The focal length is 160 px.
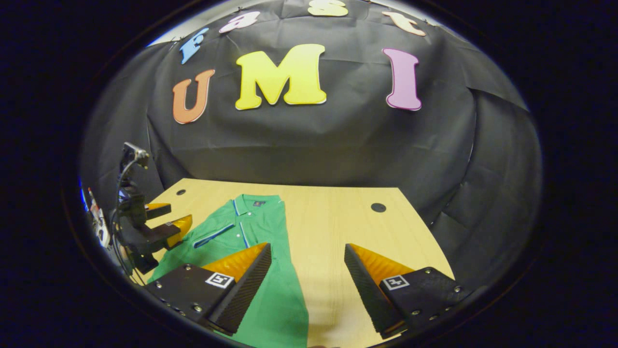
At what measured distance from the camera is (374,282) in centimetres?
7.3

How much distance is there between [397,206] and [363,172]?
0.198 meters

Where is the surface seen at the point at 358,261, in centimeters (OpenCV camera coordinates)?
(3.9, 7.8, 10.6)

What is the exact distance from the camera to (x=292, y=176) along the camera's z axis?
62.2cm

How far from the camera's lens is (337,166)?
0.581m

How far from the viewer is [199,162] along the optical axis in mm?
631

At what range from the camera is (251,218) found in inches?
16.77

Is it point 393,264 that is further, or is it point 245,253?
point 245,253

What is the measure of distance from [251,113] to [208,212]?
1.449 feet

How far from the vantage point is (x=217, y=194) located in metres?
0.556

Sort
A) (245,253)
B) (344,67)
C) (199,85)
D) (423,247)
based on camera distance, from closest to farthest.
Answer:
(245,253) → (423,247) → (344,67) → (199,85)

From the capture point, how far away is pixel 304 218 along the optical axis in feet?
1.448

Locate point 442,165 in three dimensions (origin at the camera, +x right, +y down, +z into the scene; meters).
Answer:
(0.589, -0.066, 0.503)

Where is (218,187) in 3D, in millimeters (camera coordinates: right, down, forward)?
(-411, 50, 605)

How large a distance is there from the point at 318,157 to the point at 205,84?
25.86 inches

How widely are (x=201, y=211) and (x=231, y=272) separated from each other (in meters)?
0.500

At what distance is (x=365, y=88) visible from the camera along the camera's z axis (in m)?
0.423

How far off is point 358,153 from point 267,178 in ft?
1.261

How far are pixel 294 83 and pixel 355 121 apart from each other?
0.860ft

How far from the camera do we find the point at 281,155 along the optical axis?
57.9cm

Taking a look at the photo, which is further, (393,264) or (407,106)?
(407,106)

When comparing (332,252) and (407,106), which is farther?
(407,106)

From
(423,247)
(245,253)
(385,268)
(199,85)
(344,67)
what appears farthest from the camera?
(199,85)
